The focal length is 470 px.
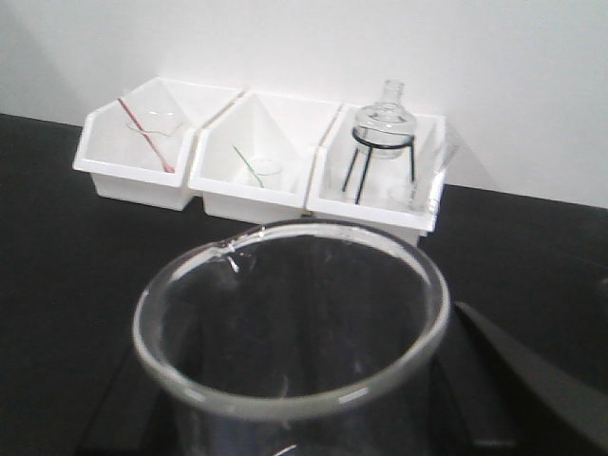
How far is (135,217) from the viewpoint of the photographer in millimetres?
628

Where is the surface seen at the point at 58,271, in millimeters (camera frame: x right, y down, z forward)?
(-273, 66, 529)

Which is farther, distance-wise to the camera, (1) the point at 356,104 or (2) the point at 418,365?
(1) the point at 356,104

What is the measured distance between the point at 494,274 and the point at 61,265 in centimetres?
50.8

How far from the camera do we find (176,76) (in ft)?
2.562

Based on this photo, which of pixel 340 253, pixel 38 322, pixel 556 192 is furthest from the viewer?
pixel 556 192

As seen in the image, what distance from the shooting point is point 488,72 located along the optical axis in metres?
0.669

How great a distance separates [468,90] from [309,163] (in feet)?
0.920

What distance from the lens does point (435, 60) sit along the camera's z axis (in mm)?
676

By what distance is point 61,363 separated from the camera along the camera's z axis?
16.80 inches

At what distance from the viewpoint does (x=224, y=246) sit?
0.420ft

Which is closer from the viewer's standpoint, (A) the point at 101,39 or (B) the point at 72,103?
(A) the point at 101,39

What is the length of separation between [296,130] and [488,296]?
391 mm

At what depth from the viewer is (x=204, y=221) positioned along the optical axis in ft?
2.055

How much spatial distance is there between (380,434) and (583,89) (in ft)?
2.337

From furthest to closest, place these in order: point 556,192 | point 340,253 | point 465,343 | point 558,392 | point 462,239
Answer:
1. point 556,192
2. point 462,239
3. point 340,253
4. point 465,343
5. point 558,392

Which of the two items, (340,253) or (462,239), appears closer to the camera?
(340,253)

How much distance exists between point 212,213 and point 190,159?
8.0 centimetres

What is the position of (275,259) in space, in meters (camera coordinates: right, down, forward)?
(-0.007, 0.013, 0.129)

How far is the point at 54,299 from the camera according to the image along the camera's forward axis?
493 millimetres

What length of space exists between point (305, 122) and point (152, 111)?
0.790ft

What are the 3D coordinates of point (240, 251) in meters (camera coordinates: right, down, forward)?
(-0.017, 0.011, 0.127)

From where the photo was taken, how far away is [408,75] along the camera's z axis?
69.5 cm
